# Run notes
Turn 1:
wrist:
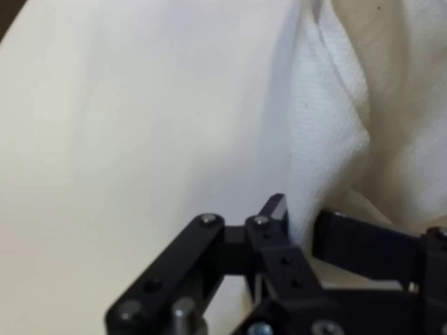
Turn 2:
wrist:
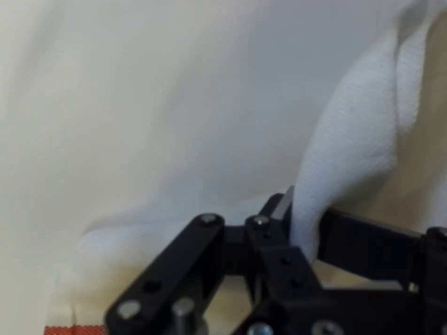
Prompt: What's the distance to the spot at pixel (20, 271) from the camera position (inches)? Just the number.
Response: 7.4

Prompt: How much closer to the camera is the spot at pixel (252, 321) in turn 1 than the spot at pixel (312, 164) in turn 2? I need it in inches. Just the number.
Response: 2.1

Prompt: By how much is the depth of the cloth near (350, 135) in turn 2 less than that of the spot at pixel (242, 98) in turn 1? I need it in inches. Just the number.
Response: 2.8

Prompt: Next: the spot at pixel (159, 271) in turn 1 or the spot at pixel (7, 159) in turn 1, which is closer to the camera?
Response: spot at pixel (159, 271) in turn 1

